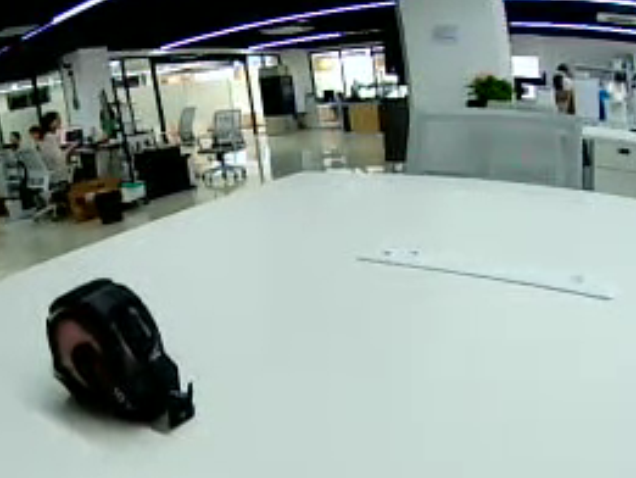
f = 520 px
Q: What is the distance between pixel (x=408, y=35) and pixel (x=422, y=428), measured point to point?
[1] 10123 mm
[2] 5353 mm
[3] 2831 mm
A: 2
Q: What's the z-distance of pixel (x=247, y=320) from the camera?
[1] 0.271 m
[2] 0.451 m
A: 2
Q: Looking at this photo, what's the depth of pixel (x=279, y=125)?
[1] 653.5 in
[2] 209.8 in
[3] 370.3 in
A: 2
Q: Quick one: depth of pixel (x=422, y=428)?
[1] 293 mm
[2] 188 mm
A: 1
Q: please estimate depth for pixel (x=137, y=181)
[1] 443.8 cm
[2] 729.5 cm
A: 1
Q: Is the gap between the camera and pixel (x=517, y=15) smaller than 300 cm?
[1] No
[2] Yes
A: 1
